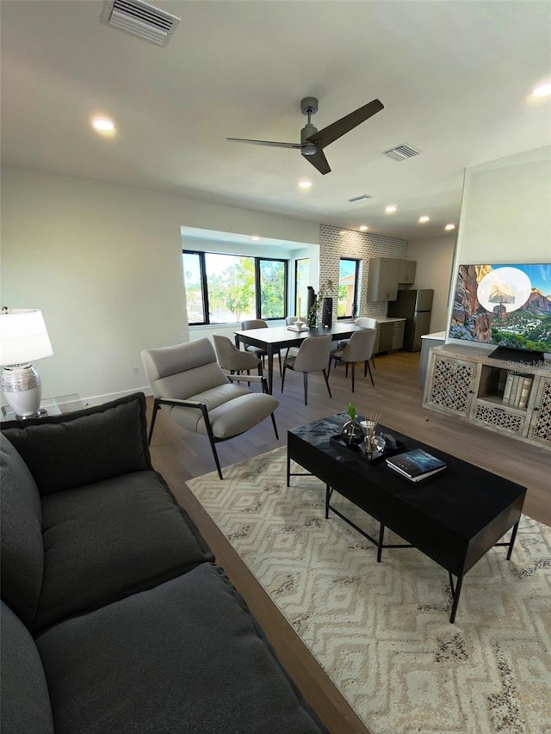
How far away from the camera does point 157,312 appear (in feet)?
13.3

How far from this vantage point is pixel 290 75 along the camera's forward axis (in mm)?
1763

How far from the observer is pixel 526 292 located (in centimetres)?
292

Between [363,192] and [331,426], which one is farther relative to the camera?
[363,192]

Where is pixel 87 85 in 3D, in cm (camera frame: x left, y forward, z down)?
(112, 182, -167)

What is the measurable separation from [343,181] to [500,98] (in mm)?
1687

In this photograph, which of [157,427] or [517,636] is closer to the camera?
[517,636]

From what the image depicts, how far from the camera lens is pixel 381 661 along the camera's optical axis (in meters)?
1.21

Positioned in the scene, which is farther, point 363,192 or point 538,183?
point 363,192

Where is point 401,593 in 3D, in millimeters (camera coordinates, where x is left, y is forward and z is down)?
(-609, 1479, 1093)

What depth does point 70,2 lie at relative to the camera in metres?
1.30

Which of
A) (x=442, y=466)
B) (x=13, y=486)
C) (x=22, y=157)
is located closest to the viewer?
(x=13, y=486)

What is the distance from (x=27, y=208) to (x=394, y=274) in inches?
257

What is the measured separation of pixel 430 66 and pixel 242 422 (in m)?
2.49

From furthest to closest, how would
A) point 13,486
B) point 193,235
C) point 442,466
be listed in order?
point 193,235
point 442,466
point 13,486

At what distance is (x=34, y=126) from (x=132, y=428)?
2.41 metres

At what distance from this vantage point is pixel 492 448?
2.77 meters

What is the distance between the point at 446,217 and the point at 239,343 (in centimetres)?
411

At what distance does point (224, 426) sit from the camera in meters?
2.31

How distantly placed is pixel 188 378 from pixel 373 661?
2.30 metres

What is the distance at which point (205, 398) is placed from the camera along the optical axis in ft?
9.06

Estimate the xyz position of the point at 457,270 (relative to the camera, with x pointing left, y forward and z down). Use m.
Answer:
(-2.04, 3.43, -1.08)

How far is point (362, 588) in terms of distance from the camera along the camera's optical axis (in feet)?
4.95
